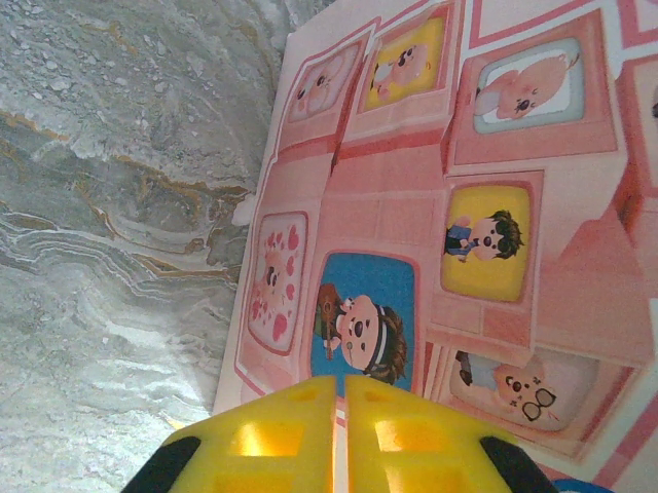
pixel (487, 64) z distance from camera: 11 cm
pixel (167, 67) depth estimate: 18 cm
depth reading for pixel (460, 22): 12 cm
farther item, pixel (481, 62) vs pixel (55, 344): pixel (55, 344)
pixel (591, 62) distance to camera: 9 cm
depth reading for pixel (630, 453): 7 cm
